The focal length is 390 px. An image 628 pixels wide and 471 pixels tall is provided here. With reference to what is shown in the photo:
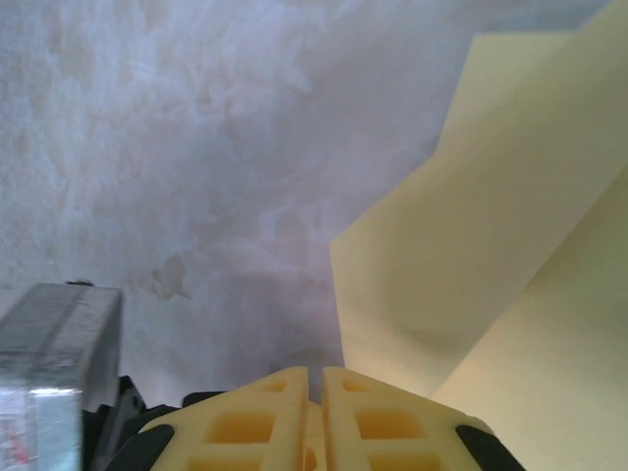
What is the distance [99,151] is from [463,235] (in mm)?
278

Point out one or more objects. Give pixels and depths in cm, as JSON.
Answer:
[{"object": "paper", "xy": [510, 255], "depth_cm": 11.6}, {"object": "grey block", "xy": [54, 354], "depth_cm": 8.3}]

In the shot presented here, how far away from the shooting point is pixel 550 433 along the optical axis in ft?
0.36

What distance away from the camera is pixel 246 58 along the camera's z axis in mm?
185

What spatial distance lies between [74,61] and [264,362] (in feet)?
0.98

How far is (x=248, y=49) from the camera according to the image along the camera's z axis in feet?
0.60

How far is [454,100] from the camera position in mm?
125

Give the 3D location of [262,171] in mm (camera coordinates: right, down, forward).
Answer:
(-24, -32, 181)

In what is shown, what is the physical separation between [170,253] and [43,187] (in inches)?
9.14

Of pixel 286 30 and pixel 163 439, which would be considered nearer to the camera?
pixel 163 439

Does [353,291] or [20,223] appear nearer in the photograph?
[353,291]

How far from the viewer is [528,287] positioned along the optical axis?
11.3 centimetres

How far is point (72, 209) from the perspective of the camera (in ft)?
1.08

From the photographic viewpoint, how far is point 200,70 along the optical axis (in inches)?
8.20

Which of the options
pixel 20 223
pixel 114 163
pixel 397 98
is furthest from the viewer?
pixel 20 223

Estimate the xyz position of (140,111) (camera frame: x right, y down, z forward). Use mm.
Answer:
(-113, -84, 250)

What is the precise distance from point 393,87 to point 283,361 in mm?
126

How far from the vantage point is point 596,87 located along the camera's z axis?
0.10m
